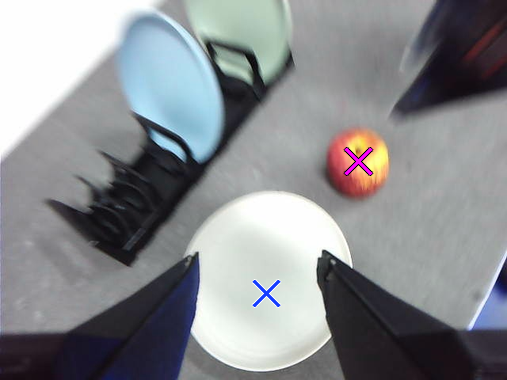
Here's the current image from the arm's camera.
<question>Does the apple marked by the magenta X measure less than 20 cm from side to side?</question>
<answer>Yep</answer>
